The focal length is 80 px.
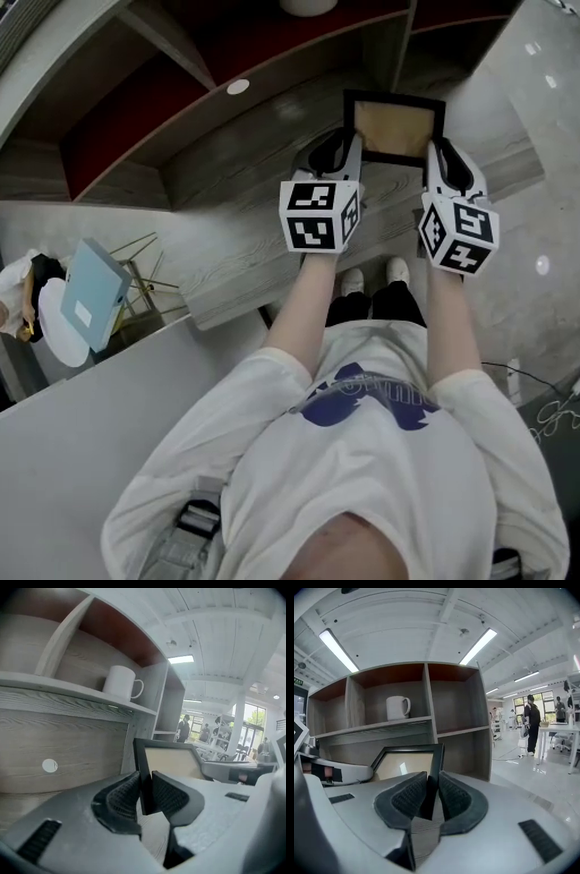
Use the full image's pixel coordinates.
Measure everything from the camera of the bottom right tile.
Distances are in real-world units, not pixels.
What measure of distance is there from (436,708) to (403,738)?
21.8cm

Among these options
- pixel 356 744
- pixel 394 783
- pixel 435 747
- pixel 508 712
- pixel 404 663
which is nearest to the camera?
pixel 394 783

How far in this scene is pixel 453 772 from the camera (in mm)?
454

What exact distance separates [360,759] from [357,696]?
308 mm

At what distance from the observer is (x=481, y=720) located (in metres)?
0.38

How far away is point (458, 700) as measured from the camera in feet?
1.45

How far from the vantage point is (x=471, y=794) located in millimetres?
57

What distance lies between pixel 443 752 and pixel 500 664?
3.57 meters

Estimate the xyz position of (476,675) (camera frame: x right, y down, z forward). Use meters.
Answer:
(0.194, -0.273, 0.351)

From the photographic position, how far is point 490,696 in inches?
159.04

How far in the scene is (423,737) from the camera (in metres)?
0.40

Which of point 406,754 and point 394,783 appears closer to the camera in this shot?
point 394,783

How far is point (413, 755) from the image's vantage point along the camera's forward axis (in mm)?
140

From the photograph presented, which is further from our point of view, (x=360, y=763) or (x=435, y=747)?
(x=360, y=763)

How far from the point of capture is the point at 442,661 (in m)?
2.13

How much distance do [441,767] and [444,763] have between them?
34.7 cm

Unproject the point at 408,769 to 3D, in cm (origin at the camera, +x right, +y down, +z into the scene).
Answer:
(-4.7, 6.3, 12.7)

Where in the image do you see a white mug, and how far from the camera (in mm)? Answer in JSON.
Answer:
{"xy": [397, 707], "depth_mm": 280}
